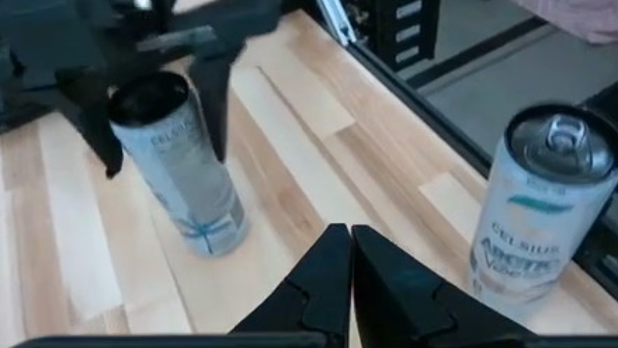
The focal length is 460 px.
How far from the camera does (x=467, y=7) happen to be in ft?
7.172

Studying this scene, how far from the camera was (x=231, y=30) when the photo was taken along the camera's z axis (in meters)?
0.253

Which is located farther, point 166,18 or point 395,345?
point 166,18

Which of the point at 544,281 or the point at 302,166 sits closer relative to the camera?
the point at 544,281

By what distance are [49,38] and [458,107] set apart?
1692mm

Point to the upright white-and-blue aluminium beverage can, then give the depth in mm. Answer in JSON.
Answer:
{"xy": [179, 162], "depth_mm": 297}

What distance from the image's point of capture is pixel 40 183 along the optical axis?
0.478m

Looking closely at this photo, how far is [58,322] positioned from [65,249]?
0.073m

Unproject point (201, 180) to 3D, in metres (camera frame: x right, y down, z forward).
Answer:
(-0.076, 0.004, 0.319)

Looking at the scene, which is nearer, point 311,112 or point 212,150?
point 212,150

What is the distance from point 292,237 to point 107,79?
19.6 centimetres

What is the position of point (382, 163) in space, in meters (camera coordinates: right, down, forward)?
(0.071, -0.010, 0.442)

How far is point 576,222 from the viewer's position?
0.761 ft

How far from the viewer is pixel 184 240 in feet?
1.346

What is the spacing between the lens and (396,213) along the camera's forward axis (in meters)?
0.402

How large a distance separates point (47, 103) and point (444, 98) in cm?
168.0

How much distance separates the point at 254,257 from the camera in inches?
15.38

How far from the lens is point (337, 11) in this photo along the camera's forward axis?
1.844 ft
